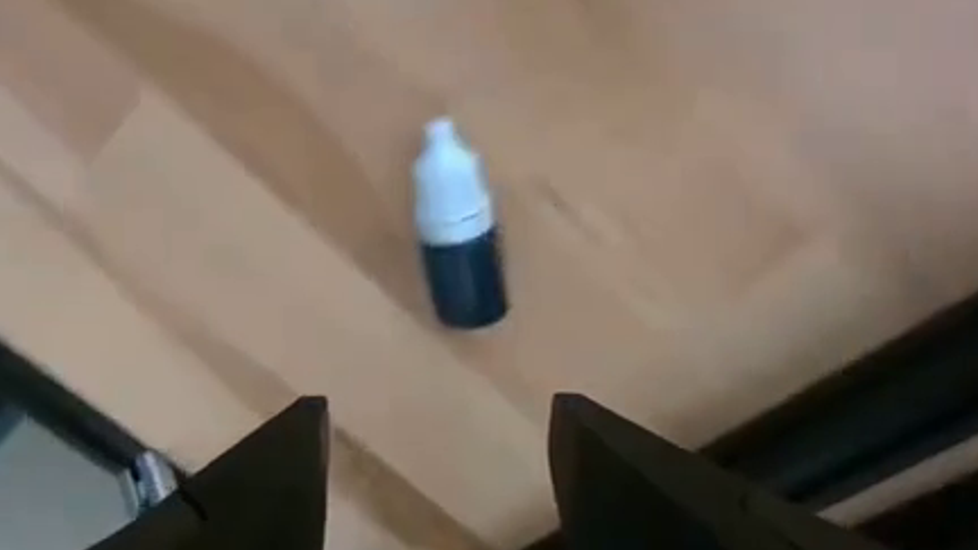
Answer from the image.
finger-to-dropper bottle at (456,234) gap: 69 millimeters
